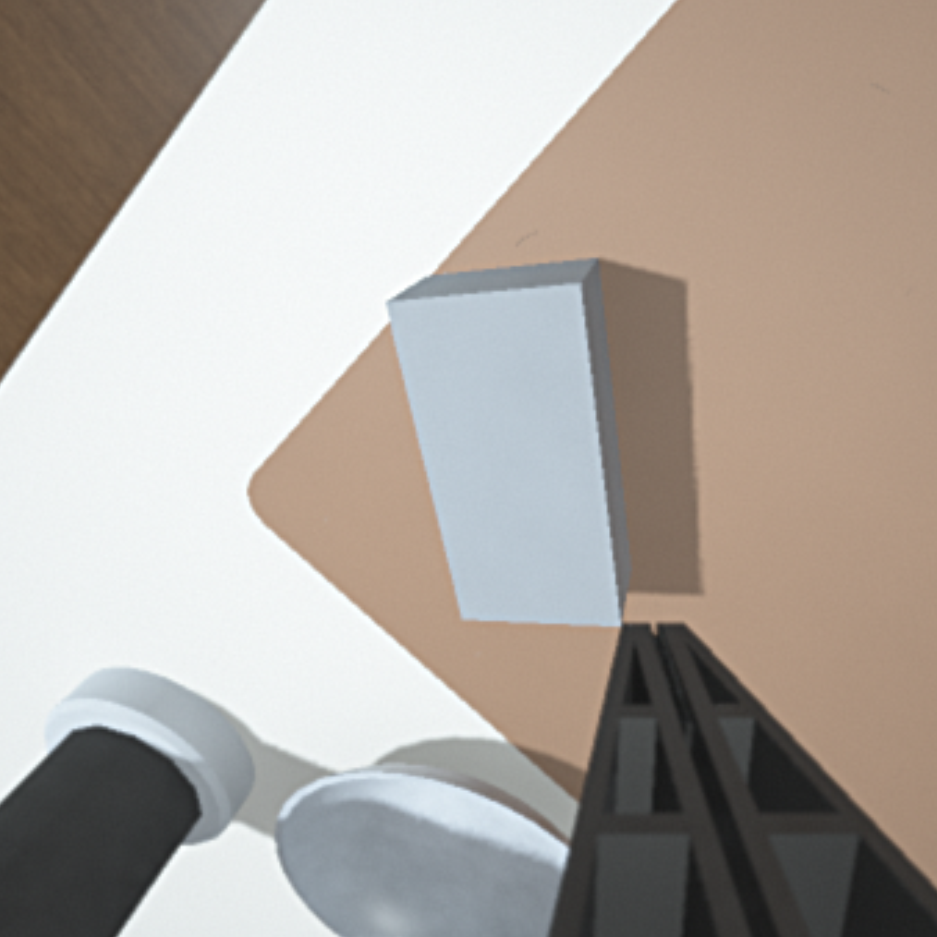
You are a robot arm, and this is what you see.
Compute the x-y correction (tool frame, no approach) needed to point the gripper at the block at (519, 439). 21 millimeters to the left and 15 millimeters up.
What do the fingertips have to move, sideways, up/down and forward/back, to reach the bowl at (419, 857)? Move 66 millimeters to the left, 196 millimeters down and 140 millimeters forward.
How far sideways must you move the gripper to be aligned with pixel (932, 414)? For pixel (932, 414): 78 millimeters to the right.
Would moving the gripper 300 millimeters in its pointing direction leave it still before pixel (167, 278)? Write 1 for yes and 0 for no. 0
